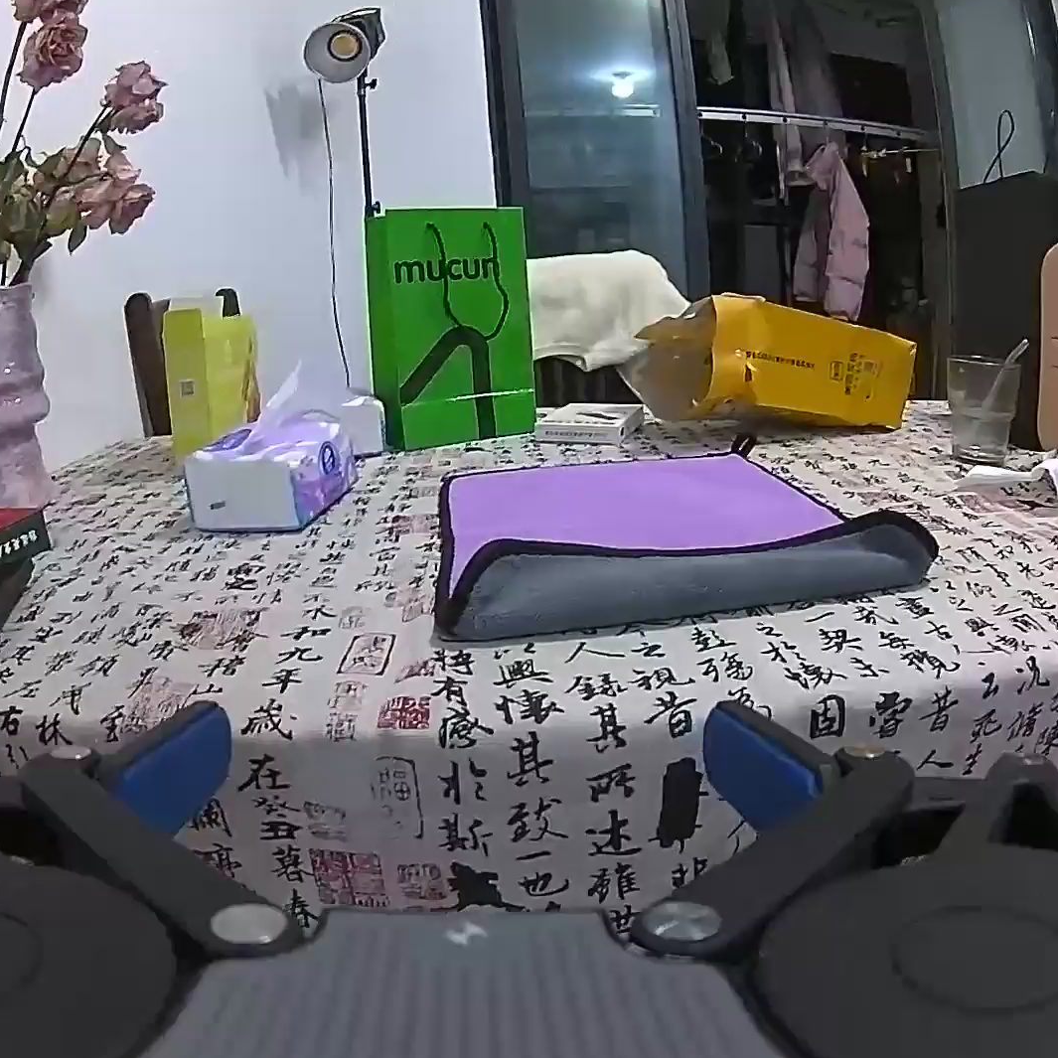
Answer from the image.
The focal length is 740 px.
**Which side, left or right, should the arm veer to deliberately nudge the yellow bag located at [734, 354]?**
right

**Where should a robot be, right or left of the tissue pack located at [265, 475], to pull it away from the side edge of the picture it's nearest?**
right

